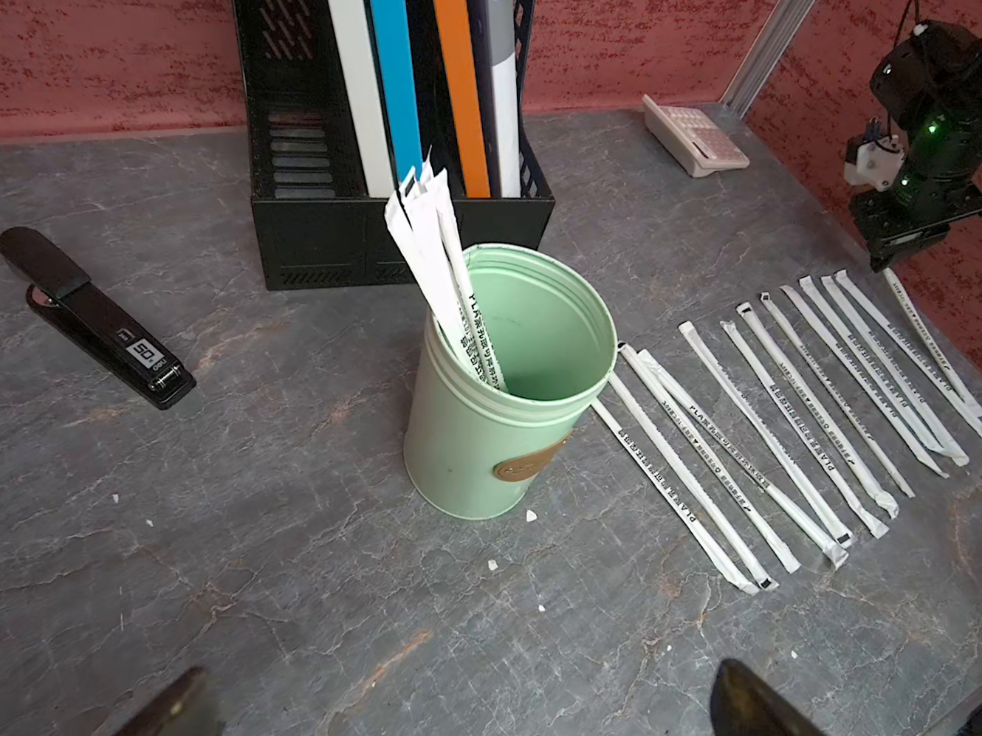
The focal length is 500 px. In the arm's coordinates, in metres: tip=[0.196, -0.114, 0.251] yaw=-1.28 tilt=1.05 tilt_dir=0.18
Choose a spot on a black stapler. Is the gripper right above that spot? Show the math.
Black stapler: at (67, 300)
Where the gripper would land: (386, 725)
Error right in the picture ~ -0.241 m
Error up in the picture ~ 0.234 m
Picture right, in the arm's axes = (cos(yaw), sin(yaw)) = (cos(-1.28), sin(-1.28)) = (0.287, -0.958)
Picture up, in the arm's axes = (-sin(yaw), cos(yaw)) = (0.958, 0.287)
Move = error right * picture right + error up * picture up = -0.241 * (0.287, -0.958) + 0.234 * (0.958, 0.287) = (0.155, 0.298) m
New position = tip + move = (0.196, -0.114) + (0.155, 0.298) = (0.351, 0.184) m
Distance to move = sqrt(0.155**2 + 0.298**2) = 0.336 m
Lined up (within 0.02 m)? 0.336 >= 0.02, so no
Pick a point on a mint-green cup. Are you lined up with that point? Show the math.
Mint-green cup: at (481, 435)
Where the gripper would land: (386, 725)
Error right in the picture ~ 0.034 m
Error up in the picture ~ 0.124 m
Picture right, in the arm's axes = (cos(yaw), sin(yaw)) = (cos(-1.28), sin(-1.28)) = (0.287, -0.958)
Picture up, in the arm's axes = (-sin(yaw), cos(yaw)) = (0.958, 0.287)
Move = error right * picture right + error up * picture up = 0.034 * (0.287, -0.958) + 0.124 * (0.958, 0.287) = (0.129, 0.003) m
New position = tip + move = (0.196, -0.114) + (0.129, 0.003) = (0.325, -0.111) m
Distance to move = sqrt(0.129**2 + 0.003**2) = 0.129 m
Lined up (within 0.02 m)? 0.129 >= 0.02, so no
